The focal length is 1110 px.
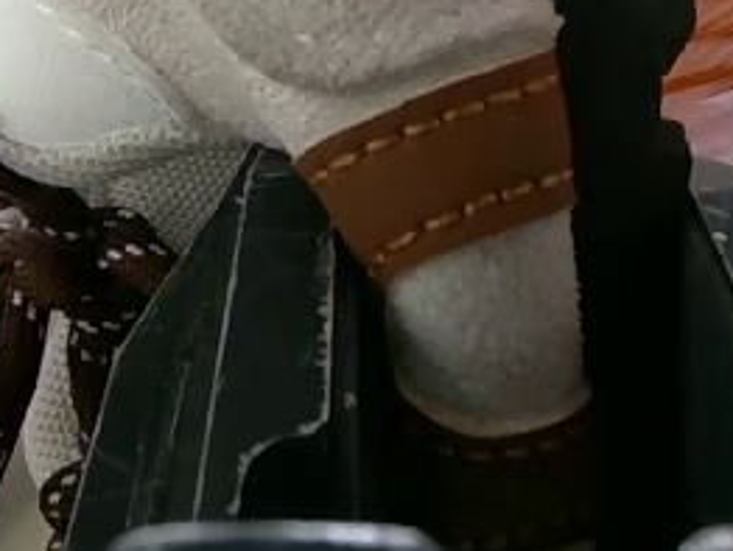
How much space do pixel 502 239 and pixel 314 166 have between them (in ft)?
0.042

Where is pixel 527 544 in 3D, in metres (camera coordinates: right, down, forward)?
(0.011, 0.019, 0.081)

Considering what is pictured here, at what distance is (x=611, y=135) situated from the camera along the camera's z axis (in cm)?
7.4

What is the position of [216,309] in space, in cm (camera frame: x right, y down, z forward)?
(-0.9, 0.2, 6.8)

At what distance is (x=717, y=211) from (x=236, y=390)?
0.115 feet

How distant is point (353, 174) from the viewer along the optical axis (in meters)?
0.070

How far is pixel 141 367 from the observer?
2.64 inches

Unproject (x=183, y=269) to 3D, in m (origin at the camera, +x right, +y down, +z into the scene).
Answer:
(-0.012, 0.000, 0.073)

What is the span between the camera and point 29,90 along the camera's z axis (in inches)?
3.49

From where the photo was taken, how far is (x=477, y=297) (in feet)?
0.236

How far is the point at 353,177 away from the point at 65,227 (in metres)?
0.041

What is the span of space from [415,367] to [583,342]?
0.039 feet

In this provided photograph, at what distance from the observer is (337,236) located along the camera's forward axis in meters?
0.072

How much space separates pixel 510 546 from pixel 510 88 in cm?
3.3

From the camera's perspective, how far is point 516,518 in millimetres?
80

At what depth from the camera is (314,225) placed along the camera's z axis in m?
0.073

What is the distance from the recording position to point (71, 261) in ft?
0.333

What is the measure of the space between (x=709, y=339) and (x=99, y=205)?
5.6 centimetres
